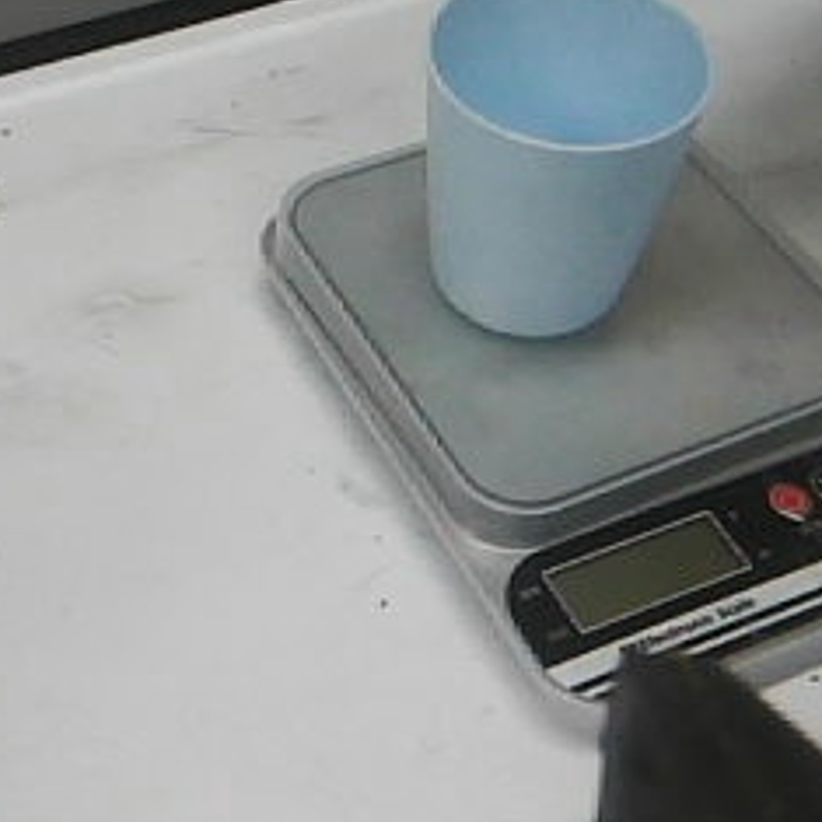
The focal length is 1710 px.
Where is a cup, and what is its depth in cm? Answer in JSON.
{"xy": [571, 82], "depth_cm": 48.0}
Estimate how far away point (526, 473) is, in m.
0.460
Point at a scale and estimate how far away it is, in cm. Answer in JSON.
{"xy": [694, 477], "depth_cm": 47.5}
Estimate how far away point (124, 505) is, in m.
0.494
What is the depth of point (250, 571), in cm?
47.9
